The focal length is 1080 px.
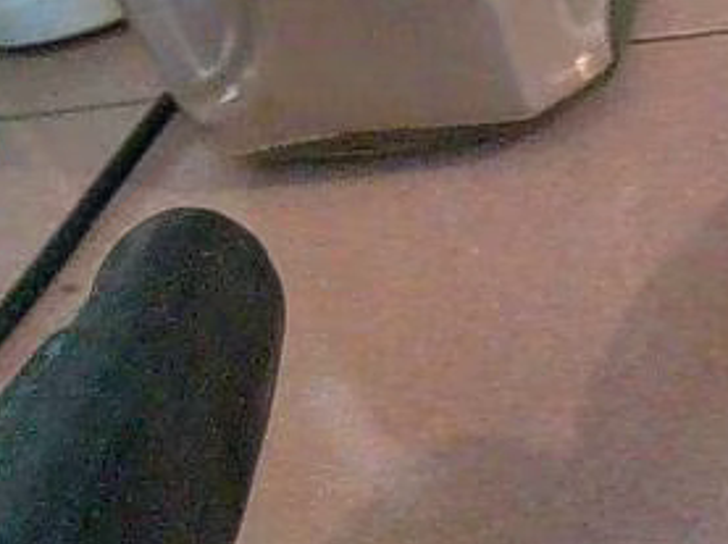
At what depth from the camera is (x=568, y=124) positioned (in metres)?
0.24

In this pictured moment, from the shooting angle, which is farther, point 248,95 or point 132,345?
point 248,95

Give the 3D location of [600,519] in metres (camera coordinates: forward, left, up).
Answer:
(0.167, -0.038, -0.040)

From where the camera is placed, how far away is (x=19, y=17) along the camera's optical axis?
15.06 inches

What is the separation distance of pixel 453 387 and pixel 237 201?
9.7 cm

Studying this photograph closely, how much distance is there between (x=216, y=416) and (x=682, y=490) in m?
0.10

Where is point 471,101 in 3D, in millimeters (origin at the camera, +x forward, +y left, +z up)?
(235, -24, 38)

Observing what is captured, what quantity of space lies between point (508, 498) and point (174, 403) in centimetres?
10.9

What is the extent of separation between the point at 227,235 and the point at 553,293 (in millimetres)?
120

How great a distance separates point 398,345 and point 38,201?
0.14 m

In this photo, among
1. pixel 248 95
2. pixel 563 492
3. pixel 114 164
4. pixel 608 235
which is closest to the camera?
pixel 563 492

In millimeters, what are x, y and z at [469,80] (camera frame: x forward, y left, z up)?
(231, -23, 42)

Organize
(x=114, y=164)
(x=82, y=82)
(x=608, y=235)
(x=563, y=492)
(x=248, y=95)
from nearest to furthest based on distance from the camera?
(x=563, y=492) < (x=608, y=235) < (x=248, y=95) < (x=114, y=164) < (x=82, y=82)

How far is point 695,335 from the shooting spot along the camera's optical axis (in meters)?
0.18

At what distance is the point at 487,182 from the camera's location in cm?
24.2

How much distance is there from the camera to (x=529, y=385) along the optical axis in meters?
0.19

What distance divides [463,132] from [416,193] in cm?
1.8

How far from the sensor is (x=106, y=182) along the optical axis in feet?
0.98

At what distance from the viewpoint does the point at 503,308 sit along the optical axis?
0.691 feet

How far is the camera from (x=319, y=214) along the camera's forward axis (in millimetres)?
258

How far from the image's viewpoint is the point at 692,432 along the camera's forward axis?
0.561ft

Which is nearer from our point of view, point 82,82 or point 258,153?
point 258,153

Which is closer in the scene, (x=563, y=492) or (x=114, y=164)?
(x=563, y=492)
